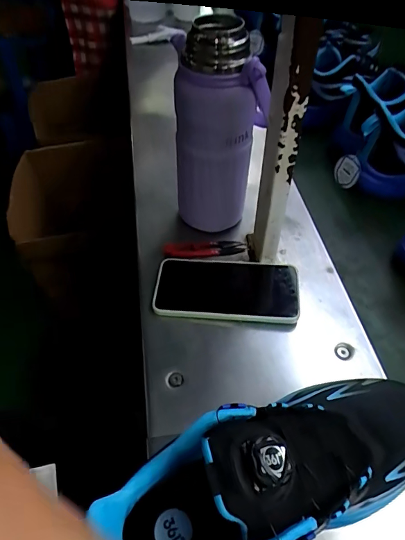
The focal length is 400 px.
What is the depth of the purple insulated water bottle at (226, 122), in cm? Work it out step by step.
Edges: (218, 13), (227, 229)
Physical span ~ 24.2 cm
Span in the image = sqrt((227 - 218)**2 + (229 - 13)**2) = 216 px
Depth = focal length * physical span / span in the image = 400 * 24.2 / 216 = 44.8 cm
